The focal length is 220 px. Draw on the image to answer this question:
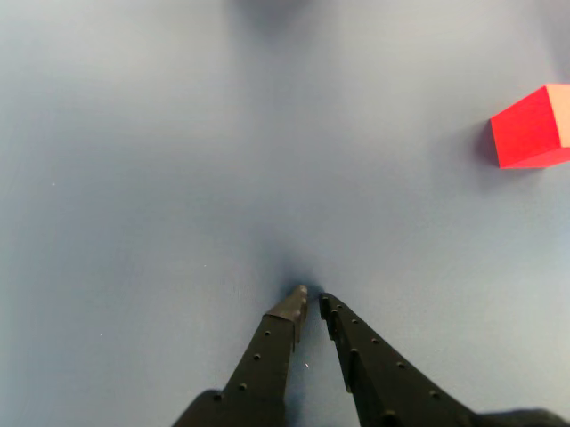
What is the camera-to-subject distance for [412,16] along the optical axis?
11.6 cm

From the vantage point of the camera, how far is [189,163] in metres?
0.123

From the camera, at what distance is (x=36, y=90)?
0.411ft

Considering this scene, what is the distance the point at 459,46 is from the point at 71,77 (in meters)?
0.219

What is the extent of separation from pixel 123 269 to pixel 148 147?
7.1 cm

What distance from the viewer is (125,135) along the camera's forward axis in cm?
12.4

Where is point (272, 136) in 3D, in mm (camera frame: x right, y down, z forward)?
(-4, -42, 119)

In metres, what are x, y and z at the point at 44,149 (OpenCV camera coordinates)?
(-0.136, -0.038, 0.125)

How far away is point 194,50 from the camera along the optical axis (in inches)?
4.81

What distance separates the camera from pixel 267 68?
0.118 metres

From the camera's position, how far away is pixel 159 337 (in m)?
0.125

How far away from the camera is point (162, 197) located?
12.3 centimetres

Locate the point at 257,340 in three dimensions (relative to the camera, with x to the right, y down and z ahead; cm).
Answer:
(-0.8, 4.6, 7.9)

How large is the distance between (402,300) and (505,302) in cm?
5.7

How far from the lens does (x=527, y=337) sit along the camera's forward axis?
0.389 feet

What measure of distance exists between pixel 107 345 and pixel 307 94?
0.181 m

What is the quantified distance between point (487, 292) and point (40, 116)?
27.3 cm

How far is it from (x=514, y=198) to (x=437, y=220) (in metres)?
0.043
